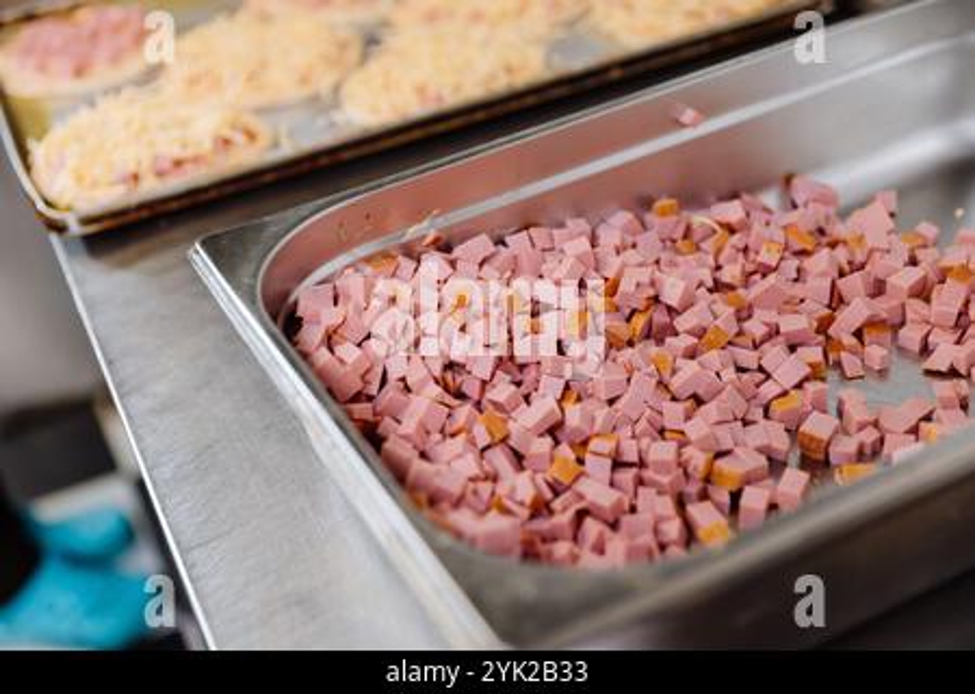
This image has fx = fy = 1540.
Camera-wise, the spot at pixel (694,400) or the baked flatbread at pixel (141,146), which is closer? spot at pixel (694,400)
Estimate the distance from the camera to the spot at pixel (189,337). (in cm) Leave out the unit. 74.3
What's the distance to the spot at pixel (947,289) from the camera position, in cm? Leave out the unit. 74.3
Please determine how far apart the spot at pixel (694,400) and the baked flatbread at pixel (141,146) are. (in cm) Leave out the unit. 34.3
